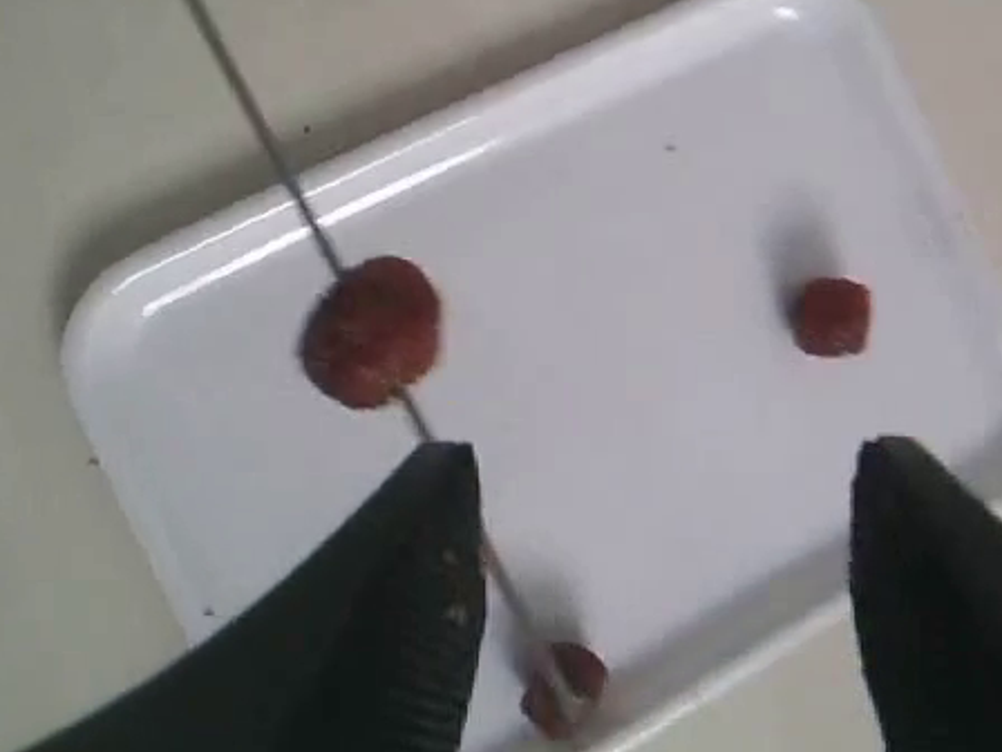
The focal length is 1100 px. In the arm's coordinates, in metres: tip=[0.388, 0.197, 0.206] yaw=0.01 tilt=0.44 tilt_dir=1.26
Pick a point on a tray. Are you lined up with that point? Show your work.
Tray: pixel (663, 168)
Going straight down, the gripper lands at: (542, 359)
Gap right in the image ~ 0.037 m
Gap up in the image ~ 0.061 m
Image right, in the arm's axes = (cos(yaw), sin(yaw)) = (cos(0.01), sin(0.01)) = (1.000, 0.010)
Image up, in the arm's axes = (-sin(yaw), cos(yaw)) = (-0.010, 1.000)
Move = gap right * image right + gap up * image up = 0.037 * (1.000, 0.010) + 0.061 * (-0.010, 1.000) = (0.036, 0.061) m
New position = tip + move = (0.388, 0.197) + (0.036, 0.061) = (0.424, 0.258) m
Distance to move = sqrt(0.036**2 + 0.061**2) = 0.071 m
Lined up (within 0.02 m)? 0.071 >= 0.02, so no
